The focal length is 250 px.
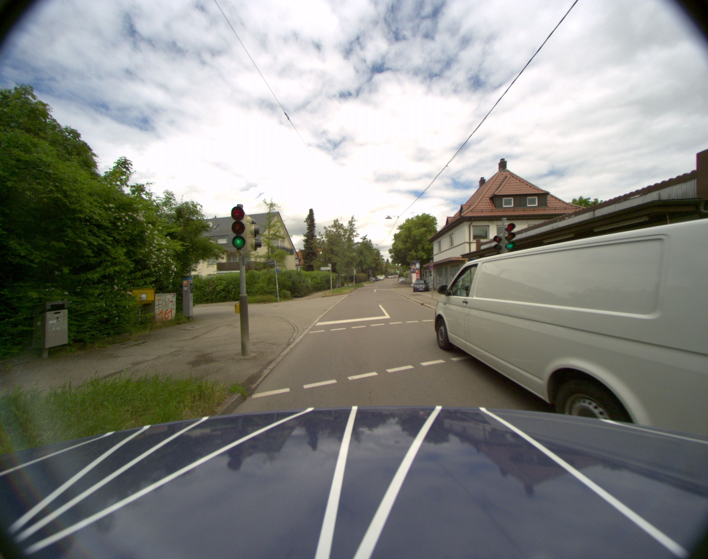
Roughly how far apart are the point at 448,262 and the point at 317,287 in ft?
51.2

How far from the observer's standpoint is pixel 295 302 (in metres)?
21.1

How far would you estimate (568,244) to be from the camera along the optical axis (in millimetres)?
9199

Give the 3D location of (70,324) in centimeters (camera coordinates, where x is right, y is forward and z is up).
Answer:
(-615, 537, -92)

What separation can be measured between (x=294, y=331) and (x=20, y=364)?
5642 mm

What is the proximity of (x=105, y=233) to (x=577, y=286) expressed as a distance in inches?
327

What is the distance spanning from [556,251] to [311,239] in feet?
146

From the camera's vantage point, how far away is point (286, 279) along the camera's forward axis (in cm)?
2352

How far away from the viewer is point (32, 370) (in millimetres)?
4625

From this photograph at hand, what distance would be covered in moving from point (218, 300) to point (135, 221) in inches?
970

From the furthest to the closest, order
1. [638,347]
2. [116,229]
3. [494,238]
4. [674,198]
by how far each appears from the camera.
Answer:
[494,238], [674,198], [116,229], [638,347]

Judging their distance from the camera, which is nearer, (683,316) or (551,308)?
(683,316)

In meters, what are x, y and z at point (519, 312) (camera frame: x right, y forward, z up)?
(1.89, 2.85, -0.34)

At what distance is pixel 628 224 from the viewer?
262 inches

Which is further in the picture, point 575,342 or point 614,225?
point 614,225

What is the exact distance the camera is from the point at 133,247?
6738mm

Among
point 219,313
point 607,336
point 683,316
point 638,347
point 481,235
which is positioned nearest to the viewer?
point 683,316

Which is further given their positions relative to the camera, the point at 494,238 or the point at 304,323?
the point at 494,238

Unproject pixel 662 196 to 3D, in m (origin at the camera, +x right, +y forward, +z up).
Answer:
(8.81, 7.14, 2.47)

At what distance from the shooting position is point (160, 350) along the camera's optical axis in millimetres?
6421

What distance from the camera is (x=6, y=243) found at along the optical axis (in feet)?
14.0

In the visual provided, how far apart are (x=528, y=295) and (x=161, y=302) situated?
10.7 meters

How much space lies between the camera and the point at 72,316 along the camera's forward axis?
5.27 metres
